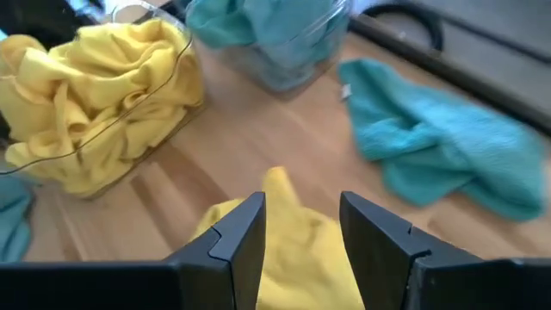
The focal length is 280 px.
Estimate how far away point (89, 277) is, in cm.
3.4
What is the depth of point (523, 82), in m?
1.382
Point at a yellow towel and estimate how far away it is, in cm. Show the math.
Pixel: (123, 72)
Edges: (92, 26), (111, 182)
Size in pixels = √((111 − 92)² + (182 − 26)²) = 157 px
Real size ≈ 19.6 cm
Distance = focal length × real size ÷ size in pixels = 280 × 19.6 ÷ 157 = 35.0 cm
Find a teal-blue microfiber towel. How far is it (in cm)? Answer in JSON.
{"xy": [448, 146], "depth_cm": 29.9}
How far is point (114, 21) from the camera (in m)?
0.545
